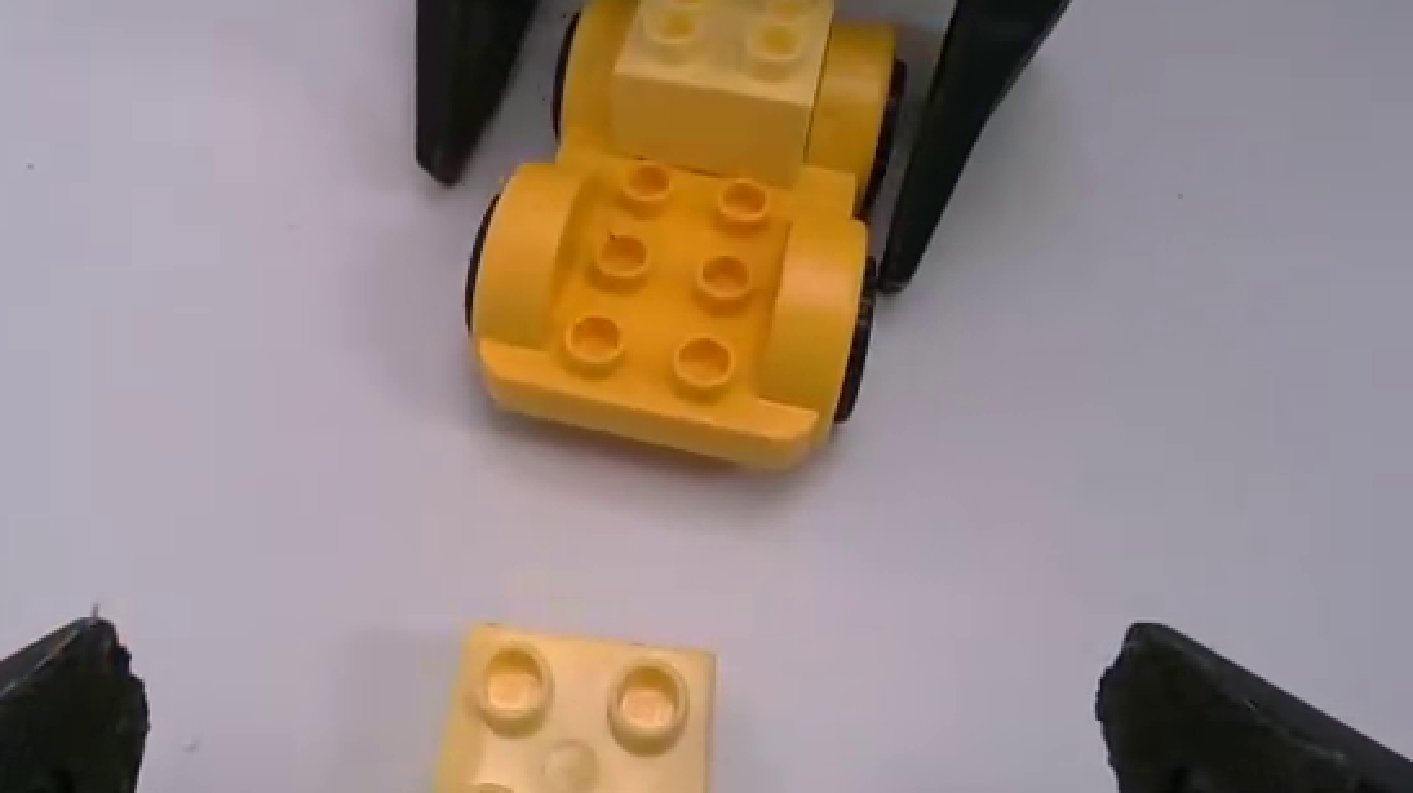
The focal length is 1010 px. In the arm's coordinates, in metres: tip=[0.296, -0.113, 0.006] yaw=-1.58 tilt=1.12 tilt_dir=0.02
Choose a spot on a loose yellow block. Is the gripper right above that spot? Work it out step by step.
Loose yellow block: at (567, 786)
Where the gripper would land: (629, 759)
Gap right in the image: about -0.007 m
Gap up in the image: about -0.003 m
Image right, in the arm's axes = (cos(yaw), sin(yaw)) = (cos(-1.58), sin(-1.58)) = (-0.009, -1.000)
Image up, in the arm's axes = (-sin(yaw), cos(yaw)) = (1.000, -0.009)
Move = gap right * image right + gap up * image up = -0.007 * (-0.009, -1.000) + (-0.003) * (1.000, -0.009) = (-0.003, 0.007) m
Target = tip + move = (0.296, -0.113) + (-0.003, 0.007) = (0.293, -0.106) m
Length of the move = sqrt((-0.003)^2 + 0.007^2) = 0.008 m
Lined up (within 0.02 m)? 0.008 < 0.02, so yes
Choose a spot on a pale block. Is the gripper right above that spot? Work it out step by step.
Pale block: at (721, 76)
Where the gripper would land: (629, 759)
Gap right in the image: about 0.017 m
Gap up in the image: about 0.097 m
Image right, in the arm's axes = (cos(yaw), sin(yaw)) = (cos(-1.58), sin(-1.58)) = (-0.009, -1.000)
Image up, in the arm's axes = (-sin(yaw), cos(yaw)) = (1.000, -0.009)
Move = gap right * image right + gap up * image up = 0.017 * (-0.009, -1.000) + 0.097 * (1.000, -0.009) = (0.097, -0.018) m
Target = tip + move = (0.296, -0.113) + (0.097, -0.018) = (0.393, -0.131) m
Length of the move = sqrt(0.097^2 + (-0.018)^2) = 0.099 m
Lined up (within 0.02 m)? 0.099 >= 0.02, so no
